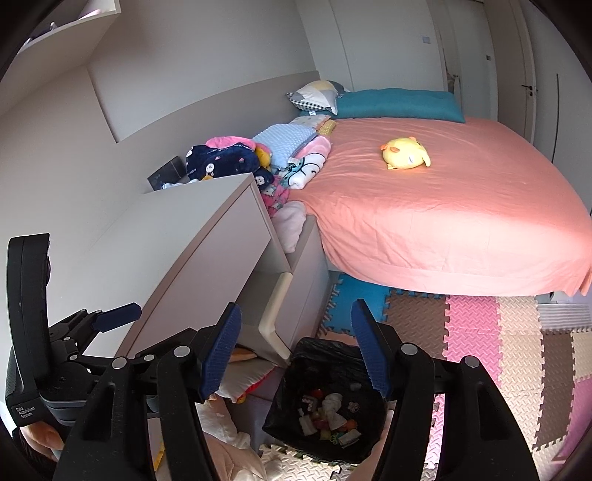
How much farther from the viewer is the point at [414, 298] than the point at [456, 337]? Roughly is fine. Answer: 20 cm.
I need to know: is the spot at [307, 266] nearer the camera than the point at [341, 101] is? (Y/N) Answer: Y.
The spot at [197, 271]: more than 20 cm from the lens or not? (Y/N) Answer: Y.
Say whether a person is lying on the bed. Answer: No, nobody is lying on the bed.
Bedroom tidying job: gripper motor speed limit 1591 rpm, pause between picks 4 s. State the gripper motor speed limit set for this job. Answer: The gripper motor speed limit is 1591 rpm.
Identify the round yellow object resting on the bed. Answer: It is a yellow plush toy.
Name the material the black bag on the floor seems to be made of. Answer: Thin plastic
